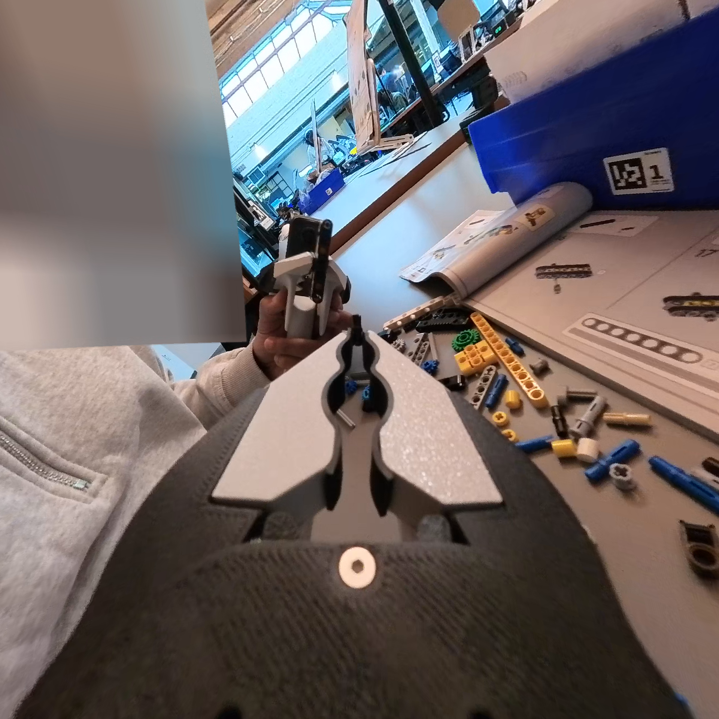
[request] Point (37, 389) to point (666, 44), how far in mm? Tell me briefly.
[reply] That's roughly 414 mm.
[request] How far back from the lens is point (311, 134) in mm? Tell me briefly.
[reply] Maybe 4985 mm.
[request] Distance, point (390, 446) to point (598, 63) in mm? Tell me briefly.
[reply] ~255 mm
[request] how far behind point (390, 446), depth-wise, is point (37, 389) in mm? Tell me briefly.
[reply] Around 133 mm deeper.
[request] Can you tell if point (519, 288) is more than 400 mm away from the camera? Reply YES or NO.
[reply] NO
